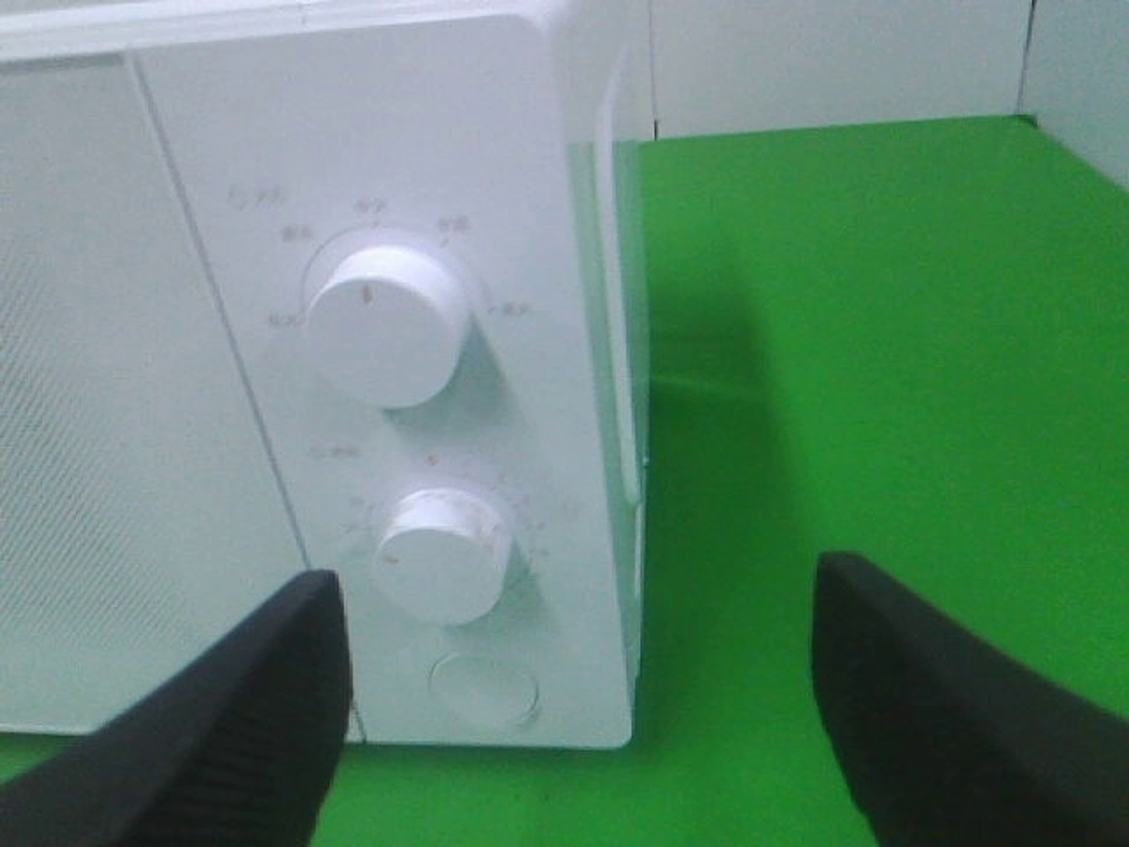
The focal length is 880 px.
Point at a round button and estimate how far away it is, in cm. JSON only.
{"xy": [390, 316], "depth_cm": 20.5}
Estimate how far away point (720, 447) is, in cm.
47.2
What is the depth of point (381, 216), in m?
0.210
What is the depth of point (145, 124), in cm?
20.6
